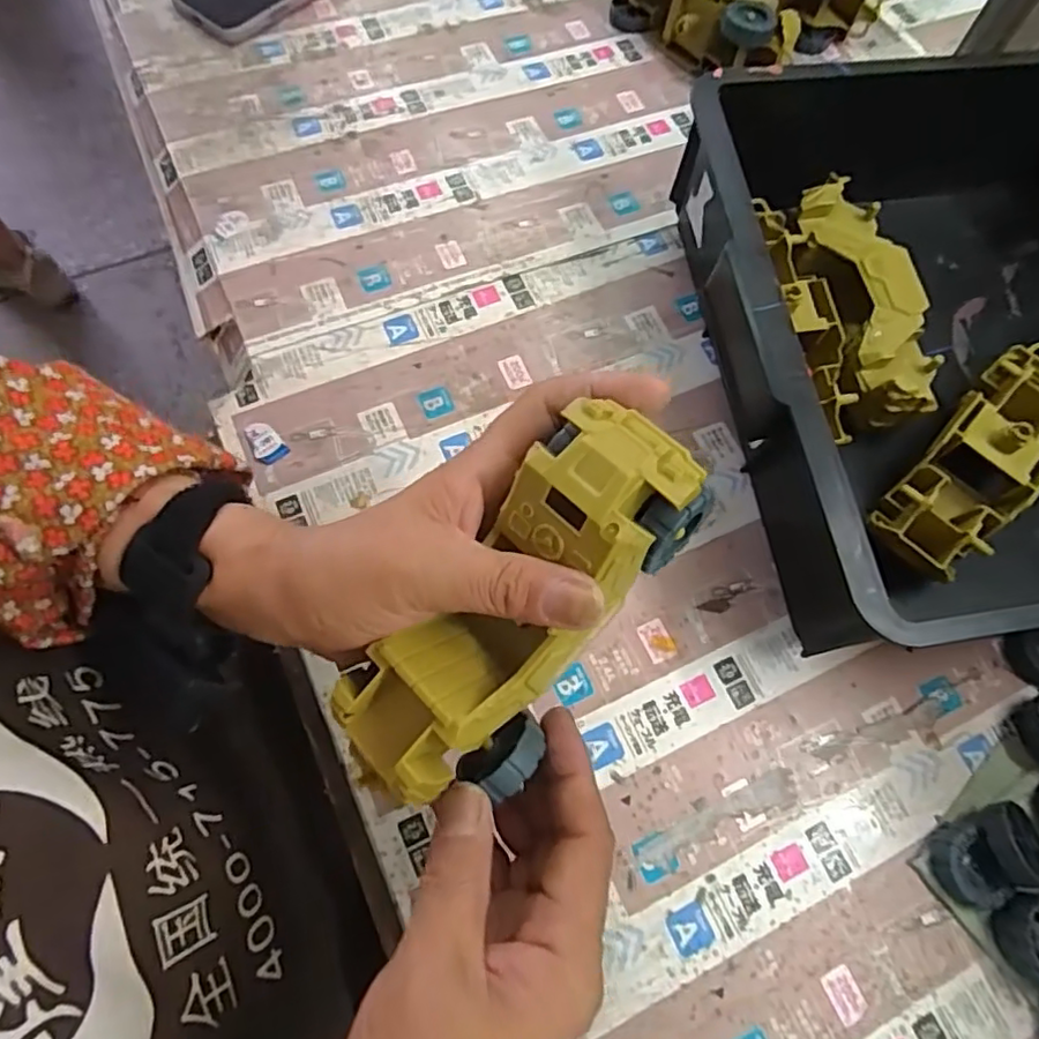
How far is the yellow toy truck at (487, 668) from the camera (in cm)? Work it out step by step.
Edge pixels: (669, 433), (364, 781)
Physical size ≈ 17.1 cm
Size in pixels = √((669 − 364)² + (781 − 433)²) = 463 px
Focal length ≈ 680 px
Distance = focal length × physical size ÷ size in pixels = 680 × 17.1 ÷ 463 = 25.1 cm
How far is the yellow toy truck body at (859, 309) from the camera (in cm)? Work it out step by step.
Edge pixels: (813, 186), (900, 421)
Physical size ≈ 15.9 cm
Size in pixels = √((900 − 813)² + (421 − 186)²) = 251 px
Distance = focal length × physical size ÷ size in pixels = 680 × 15.9 ÷ 251 = 43.1 cm
